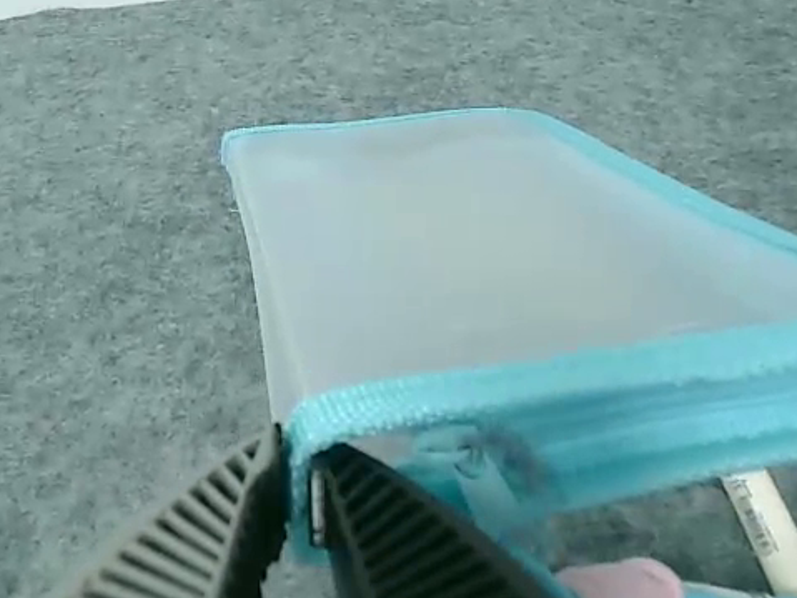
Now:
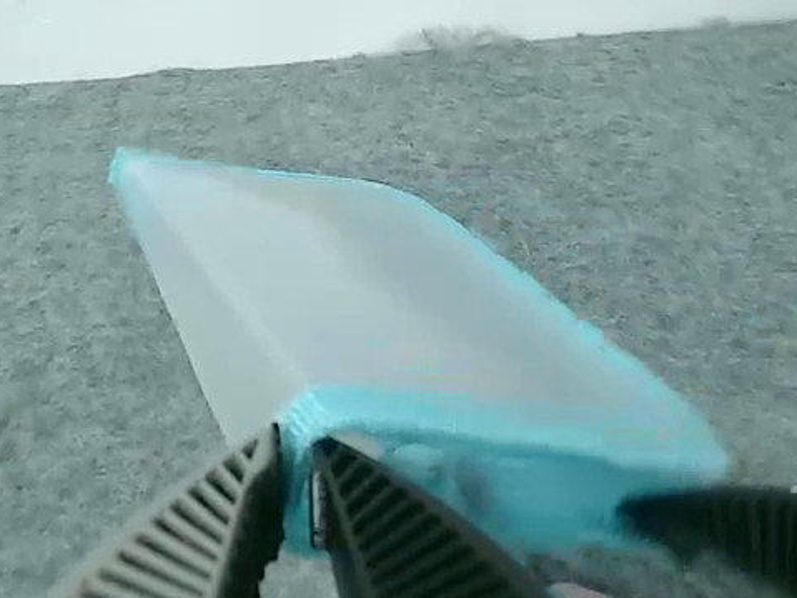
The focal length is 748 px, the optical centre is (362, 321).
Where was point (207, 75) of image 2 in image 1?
[92, 15]
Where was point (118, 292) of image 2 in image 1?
[0, 248]
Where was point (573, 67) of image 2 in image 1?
out of view
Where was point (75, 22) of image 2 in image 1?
out of view
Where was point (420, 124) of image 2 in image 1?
[322, 56]
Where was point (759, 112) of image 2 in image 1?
[667, 30]
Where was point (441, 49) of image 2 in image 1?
out of view
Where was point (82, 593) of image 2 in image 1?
on the gripper
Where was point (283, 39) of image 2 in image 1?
out of view
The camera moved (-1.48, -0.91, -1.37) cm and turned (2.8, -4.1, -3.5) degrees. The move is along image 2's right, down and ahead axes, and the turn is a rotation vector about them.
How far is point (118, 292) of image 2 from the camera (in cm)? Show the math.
Same point in image 1: (0, 248)
Lens distortion: small
With the camera's turn undone = (0, 248) rotated by (-2.8, 4.1, 3.5) degrees = (69, 267)
Shift in x = 69 - 118 = -49 px
Pixels from centre = 69 - 362 = -293 px
Depth = (focal length * move right - pixels from centre * move ahead) / shift = (748 * (-1.48) - (-293) * (-1.37)) / (-49) = (-1107.04 - 401.41) / (-49) = -1508.45 / (-49) = 30.8 cm
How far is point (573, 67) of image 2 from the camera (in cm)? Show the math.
Same point in image 1: out of view, so can't triangulate
Depth ~ 40.7 cm
